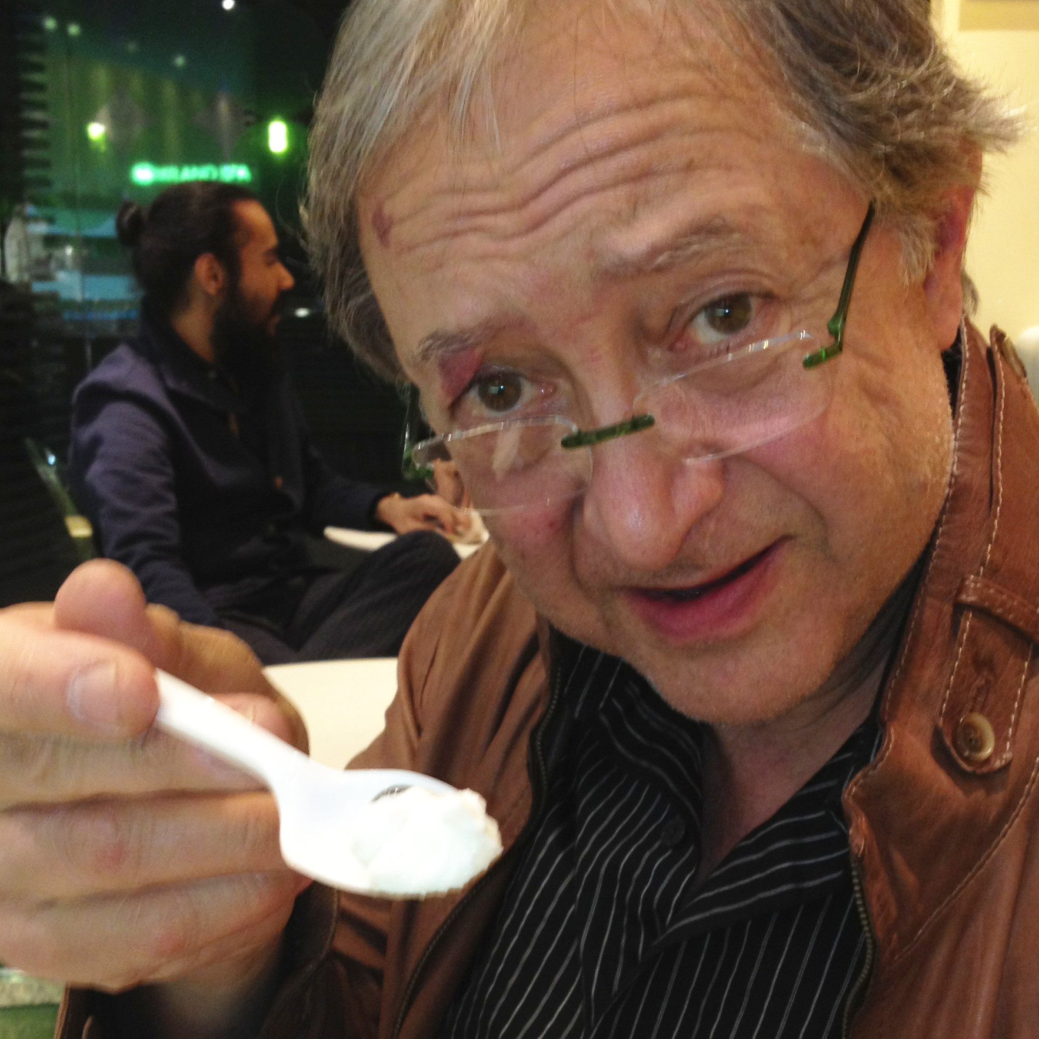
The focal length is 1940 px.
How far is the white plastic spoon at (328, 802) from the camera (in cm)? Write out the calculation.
Edges: (155, 718), (499, 851)
Real span parallel to the image plane: about 8.1 cm
Span in the image = sqrt((499 - 155)^2 + (851 - 718)^2) = 369 px
Depth = focal length * real span / span in the image = 1940 * 8.1 / 369 = 42.6 cm
